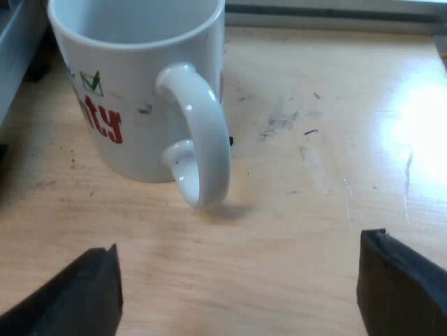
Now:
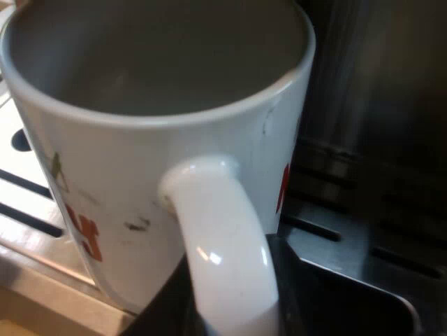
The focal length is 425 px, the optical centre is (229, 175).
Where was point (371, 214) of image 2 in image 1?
out of view
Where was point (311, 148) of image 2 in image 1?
out of view
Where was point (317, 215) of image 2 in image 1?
out of view
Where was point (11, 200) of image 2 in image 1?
out of view
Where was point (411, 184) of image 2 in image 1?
out of view
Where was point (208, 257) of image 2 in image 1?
moved
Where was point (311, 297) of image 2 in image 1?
on the gripper
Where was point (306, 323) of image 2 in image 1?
on the gripper
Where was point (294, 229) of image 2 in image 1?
out of view
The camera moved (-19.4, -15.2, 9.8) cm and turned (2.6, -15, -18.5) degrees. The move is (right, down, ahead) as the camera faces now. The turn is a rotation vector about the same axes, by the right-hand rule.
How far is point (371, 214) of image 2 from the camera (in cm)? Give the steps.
Match in image 1: out of view, so can't triangulate
Estimated depth: about 20.3 cm
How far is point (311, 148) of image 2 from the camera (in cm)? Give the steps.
Match in image 1: out of view, so can't triangulate
Estimated depth: about 22.7 cm
